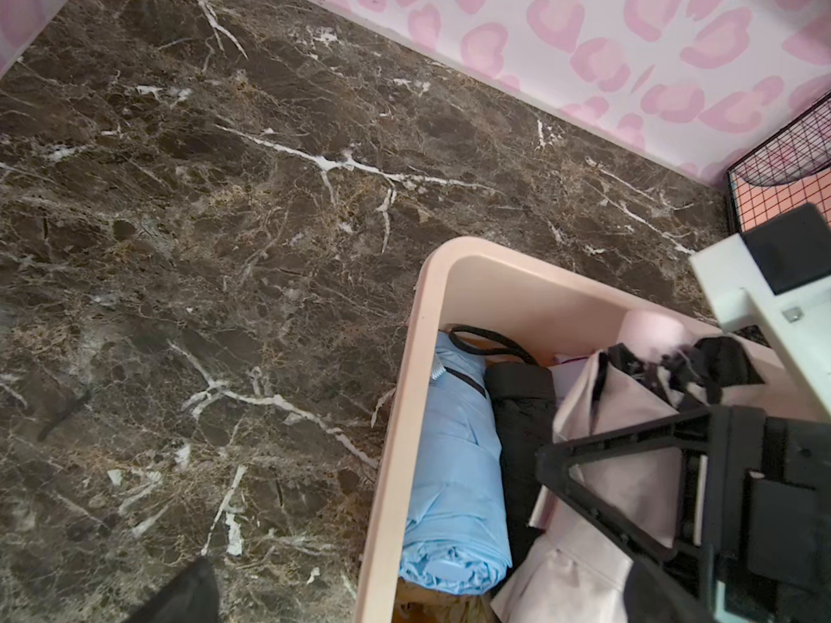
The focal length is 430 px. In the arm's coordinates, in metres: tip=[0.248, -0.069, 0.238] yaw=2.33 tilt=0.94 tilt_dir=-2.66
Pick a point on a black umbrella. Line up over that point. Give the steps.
Black umbrella: pixel (523, 434)
Where the gripper would land: (304, 554)
Gap right in the picture ≈ 0.116 m
Gap up in the picture ≈ 0.064 m
Picture right, in the arm's axes = (cos(yaw), sin(yaw)) = (cos(2.33), sin(2.33)) = (-0.688, 0.725)
Picture up, in the arm's axes = (-sin(yaw), cos(yaw)) = (-0.725, -0.688)
Move = gap right × picture right + gap up × picture up = 0.116 × (-0.688, 0.725) + 0.064 × (-0.725, -0.688) = (-0.126, 0.040) m
Goal = tip + move = (0.248, -0.069) + (-0.126, 0.040) = (0.122, -0.029) m
Length of the move = √((-0.126)² + 0.040²) = 0.132 m
Already lined up (within 0.02 m)? 0.132 ≥ 0.02, so no
